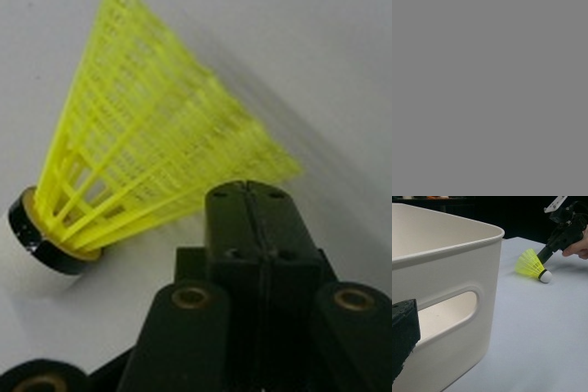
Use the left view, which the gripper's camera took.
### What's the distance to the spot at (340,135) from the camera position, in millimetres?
135 millimetres

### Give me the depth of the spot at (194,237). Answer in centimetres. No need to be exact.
12 centimetres

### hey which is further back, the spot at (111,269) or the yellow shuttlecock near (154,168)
The spot at (111,269)

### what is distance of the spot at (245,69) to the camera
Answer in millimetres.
152 millimetres

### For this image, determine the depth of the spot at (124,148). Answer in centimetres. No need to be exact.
11 centimetres

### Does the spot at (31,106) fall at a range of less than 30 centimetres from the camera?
Yes

